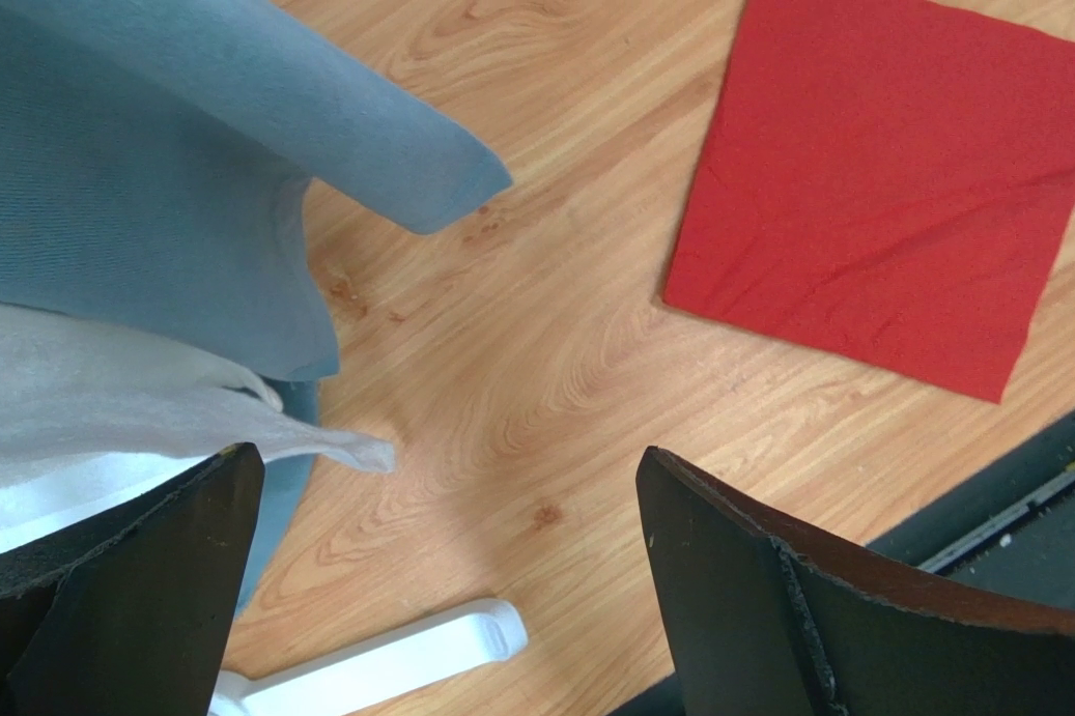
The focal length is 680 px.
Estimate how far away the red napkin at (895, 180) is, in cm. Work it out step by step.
Actual span ≈ 20.3 cm
Opposite edges: (711, 126), (1063, 230)
Apparent span = √((1063 − 711)² + (230 − 126)²) = 367 px
Distance from the camera = focal length × actual span ÷ apparent span = 680 × 20.3 ÷ 367 = 37.6 cm
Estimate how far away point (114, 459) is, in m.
0.34
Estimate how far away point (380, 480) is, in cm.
38.7
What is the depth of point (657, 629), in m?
0.39
